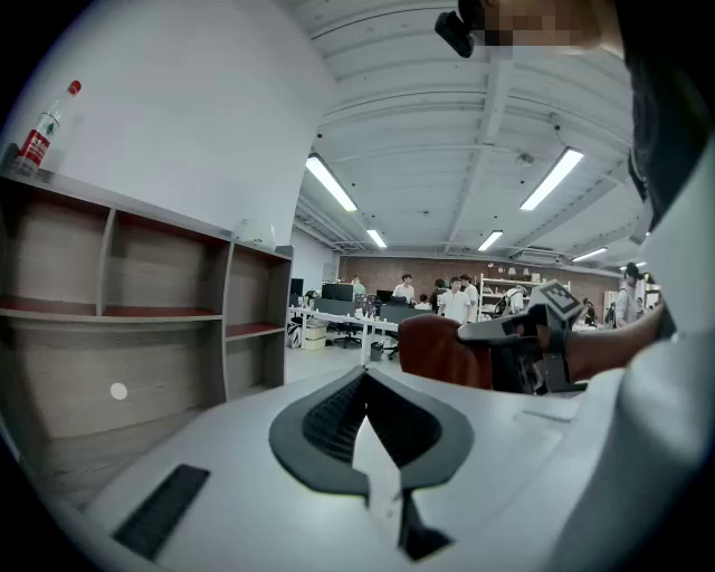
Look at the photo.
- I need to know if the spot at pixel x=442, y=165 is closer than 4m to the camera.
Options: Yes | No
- Yes
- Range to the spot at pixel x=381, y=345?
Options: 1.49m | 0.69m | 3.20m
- 3.20m
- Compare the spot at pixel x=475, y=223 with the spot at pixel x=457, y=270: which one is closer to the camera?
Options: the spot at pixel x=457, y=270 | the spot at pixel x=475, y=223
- the spot at pixel x=475, y=223
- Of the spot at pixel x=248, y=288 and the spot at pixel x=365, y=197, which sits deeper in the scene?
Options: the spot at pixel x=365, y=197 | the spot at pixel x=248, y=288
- the spot at pixel x=365, y=197
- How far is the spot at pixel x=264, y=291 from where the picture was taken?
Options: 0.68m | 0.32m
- 0.68m
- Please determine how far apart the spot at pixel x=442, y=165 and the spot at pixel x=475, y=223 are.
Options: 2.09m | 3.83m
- 2.09m
